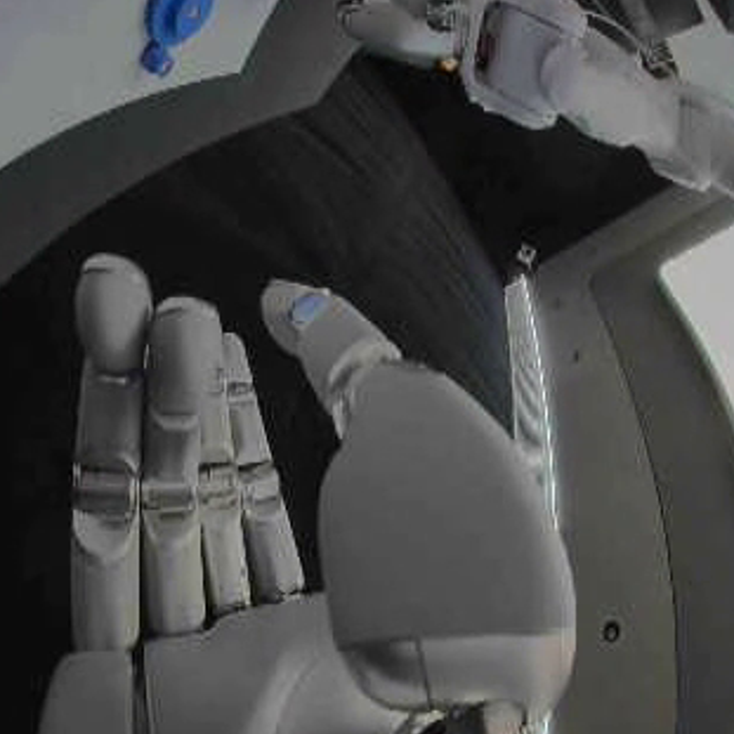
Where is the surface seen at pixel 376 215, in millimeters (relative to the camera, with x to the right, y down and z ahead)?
(56, -550, 1411)

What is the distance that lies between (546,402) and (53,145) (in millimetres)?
2493

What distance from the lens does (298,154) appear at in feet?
3.628

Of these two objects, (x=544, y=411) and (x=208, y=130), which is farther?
(x=544, y=411)

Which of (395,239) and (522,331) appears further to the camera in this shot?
(522,331)

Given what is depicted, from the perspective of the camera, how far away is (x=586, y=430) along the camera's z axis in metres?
1.765

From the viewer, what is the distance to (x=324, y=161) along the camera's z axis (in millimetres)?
1224

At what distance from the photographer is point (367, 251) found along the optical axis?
126.4 centimetres

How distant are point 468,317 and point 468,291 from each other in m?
0.220

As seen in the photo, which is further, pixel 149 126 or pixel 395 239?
pixel 395 239

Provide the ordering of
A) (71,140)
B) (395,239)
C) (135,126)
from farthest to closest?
(395,239) → (135,126) → (71,140)

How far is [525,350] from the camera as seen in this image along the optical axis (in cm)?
253.7

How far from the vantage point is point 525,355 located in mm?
2517

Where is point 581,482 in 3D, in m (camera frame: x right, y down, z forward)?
(1.271, 0.487, 1.606)

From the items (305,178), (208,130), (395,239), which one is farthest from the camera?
(395,239)

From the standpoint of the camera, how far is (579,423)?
1829mm

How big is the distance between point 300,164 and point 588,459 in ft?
6.371

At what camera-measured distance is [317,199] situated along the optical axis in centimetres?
111.4

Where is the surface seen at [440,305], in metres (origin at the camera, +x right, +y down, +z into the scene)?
(0.388, -0.260, 1.671)

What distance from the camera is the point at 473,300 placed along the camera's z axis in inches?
84.97

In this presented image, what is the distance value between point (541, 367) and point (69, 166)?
105.22 inches

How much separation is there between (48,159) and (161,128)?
15.4cm

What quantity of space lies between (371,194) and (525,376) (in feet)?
5.526
